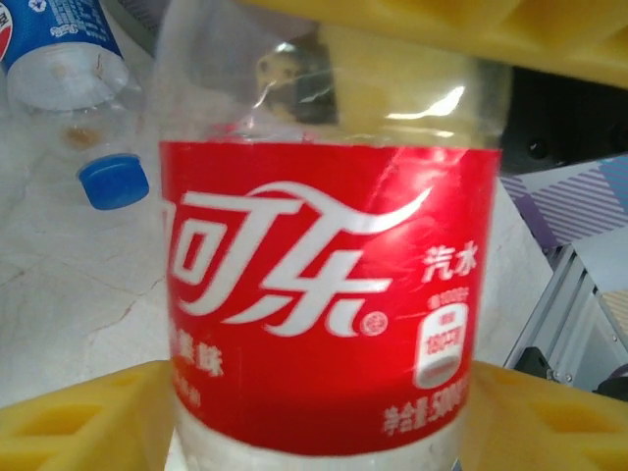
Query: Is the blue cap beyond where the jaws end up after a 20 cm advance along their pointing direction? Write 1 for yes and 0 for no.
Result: 0
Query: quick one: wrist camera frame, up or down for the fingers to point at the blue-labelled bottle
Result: Up.
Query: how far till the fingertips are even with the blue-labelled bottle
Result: About 13.3 cm.
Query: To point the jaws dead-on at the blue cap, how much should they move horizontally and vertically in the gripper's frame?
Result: Left by 9.8 cm / up by 1.3 cm.
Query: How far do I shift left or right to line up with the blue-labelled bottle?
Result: Left by 11.8 cm.
